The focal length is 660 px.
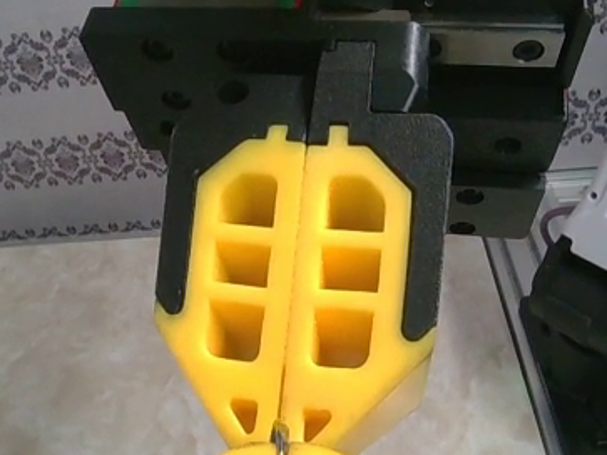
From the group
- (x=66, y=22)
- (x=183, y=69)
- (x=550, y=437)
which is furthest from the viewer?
(x=66, y=22)

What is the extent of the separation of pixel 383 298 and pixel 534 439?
0.47 meters

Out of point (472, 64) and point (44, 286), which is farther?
point (44, 286)

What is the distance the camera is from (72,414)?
1.939 ft

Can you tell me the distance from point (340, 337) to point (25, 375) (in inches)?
23.60

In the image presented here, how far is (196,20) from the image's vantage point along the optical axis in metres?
0.13

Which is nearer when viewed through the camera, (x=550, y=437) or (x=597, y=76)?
(x=550, y=437)

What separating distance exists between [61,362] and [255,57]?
1.921ft

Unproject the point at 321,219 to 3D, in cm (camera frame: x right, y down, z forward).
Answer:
(0.3, -0.1, 11.7)

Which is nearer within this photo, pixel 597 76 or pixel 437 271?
pixel 437 271

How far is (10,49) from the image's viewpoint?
0.72 m

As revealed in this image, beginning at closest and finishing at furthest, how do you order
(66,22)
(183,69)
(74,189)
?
1. (183,69)
2. (66,22)
3. (74,189)

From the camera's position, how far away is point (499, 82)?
147mm

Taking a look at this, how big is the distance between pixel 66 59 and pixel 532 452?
61.5 centimetres

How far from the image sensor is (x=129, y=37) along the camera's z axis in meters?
0.13

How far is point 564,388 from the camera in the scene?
1.748ft

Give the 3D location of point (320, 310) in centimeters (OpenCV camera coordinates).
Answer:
(0.3, 1.4, 11.4)

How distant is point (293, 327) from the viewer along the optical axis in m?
0.11

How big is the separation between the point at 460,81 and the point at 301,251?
0.06 meters

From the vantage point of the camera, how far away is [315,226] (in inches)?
4.60

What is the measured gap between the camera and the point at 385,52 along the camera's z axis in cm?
12.4

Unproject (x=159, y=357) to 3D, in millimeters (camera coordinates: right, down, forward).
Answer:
(-141, 127, 635)

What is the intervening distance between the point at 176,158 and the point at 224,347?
1.44 inches
